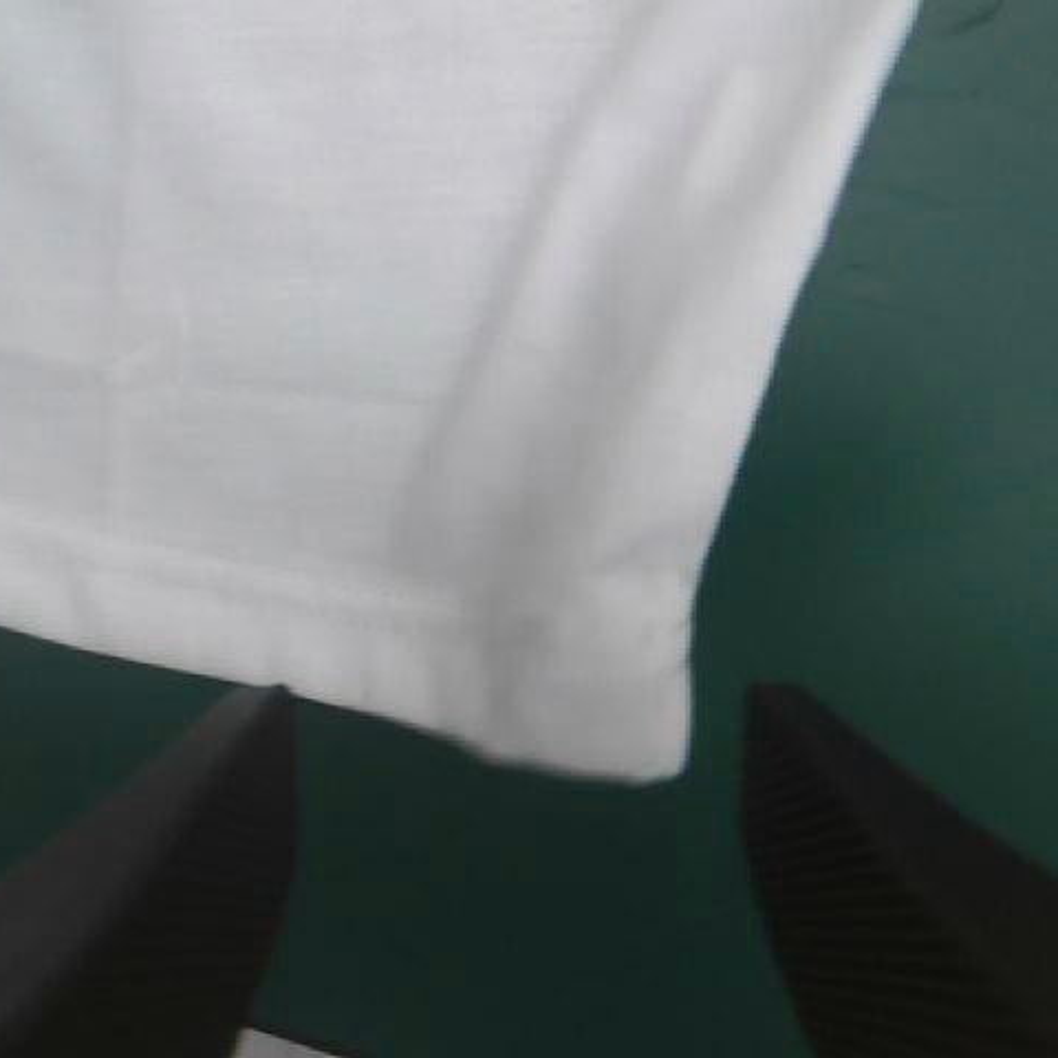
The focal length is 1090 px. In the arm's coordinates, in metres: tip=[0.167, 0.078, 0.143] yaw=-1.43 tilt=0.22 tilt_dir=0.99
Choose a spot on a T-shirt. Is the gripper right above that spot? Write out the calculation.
T-shirt: pixel (305, 331)
Spot straight below the gripper: (569, 585)
Gap right in the image ≈ -0.047 m
Gap up in the image ≈ 0.042 m
Image right, in the arm's axes = (cos(yaw), sin(yaw)) = (cos(-1.43), sin(-1.43)) = (0.140, -0.990)
Image up, in the arm's axes = (-sin(yaw), cos(yaw)) = (0.990, 0.140)
Move = gap right * image right + gap up * image up = -0.047 * (0.140, -0.990) + 0.042 * (0.990, 0.140) = (0.035, 0.052) m
New position = tip + move = (0.167, 0.078) + (0.035, 0.052) = (0.202, 0.130) m
Length of the move = sqrt(0.035^2 + 0.052^2) = 0.063 m
Lined up (within 0.02 m)? 0.063 >= 0.02, so no
